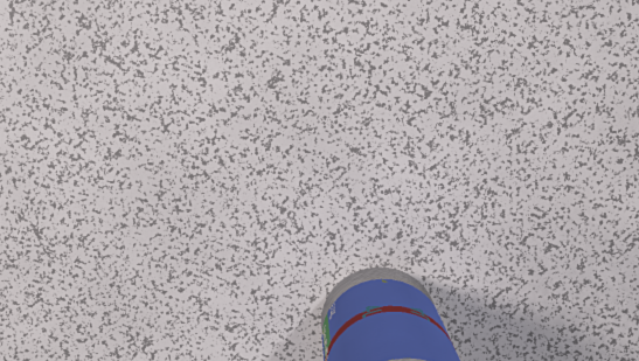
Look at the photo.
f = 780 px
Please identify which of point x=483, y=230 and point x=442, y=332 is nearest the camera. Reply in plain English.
Measured from the camera, the closer of point x=483, y=230 and point x=442, y=332 is point x=442, y=332.
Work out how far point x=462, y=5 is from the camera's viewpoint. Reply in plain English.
Seen from the camera, point x=462, y=5 lies at a depth of 317 millimetres.
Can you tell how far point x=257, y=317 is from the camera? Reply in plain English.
Point x=257, y=317 lies at roughly 344 millimetres from the camera.
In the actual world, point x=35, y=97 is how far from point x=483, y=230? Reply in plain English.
As the crow flies, point x=35, y=97 to point x=483, y=230 is 196 millimetres.
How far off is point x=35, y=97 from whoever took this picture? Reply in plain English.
The depth at point x=35, y=97 is 319 millimetres.
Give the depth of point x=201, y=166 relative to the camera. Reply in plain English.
From where the picture was taken, point x=201, y=166 is about 328 millimetres away.
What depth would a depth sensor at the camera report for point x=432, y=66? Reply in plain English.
The distance from the camera to point x=432, y=66 is 322 millimetres.
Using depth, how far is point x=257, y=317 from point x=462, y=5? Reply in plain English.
The vector from point x=257, y=317 to point x=462, y=5 has a length of 156 millimetres.
